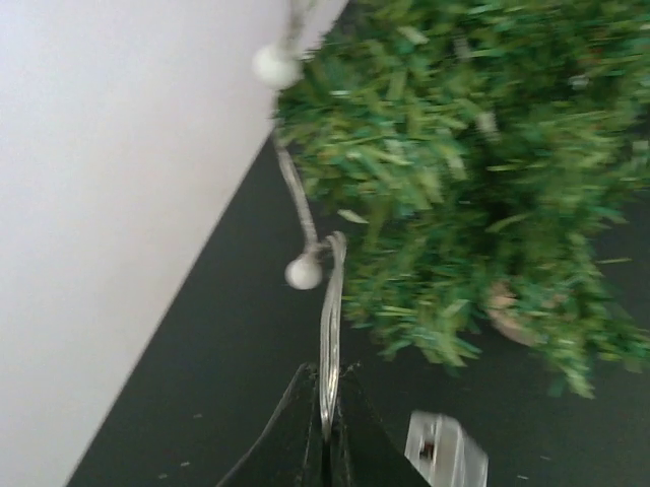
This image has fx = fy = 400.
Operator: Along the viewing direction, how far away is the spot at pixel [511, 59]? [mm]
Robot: 153 mm
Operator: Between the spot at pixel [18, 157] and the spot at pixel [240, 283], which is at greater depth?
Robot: the spot at pixel [240, 283]
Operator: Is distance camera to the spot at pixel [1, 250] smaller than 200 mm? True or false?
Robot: false
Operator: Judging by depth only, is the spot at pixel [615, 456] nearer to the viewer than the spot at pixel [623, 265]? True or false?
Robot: true
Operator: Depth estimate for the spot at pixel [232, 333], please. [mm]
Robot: 572 mm
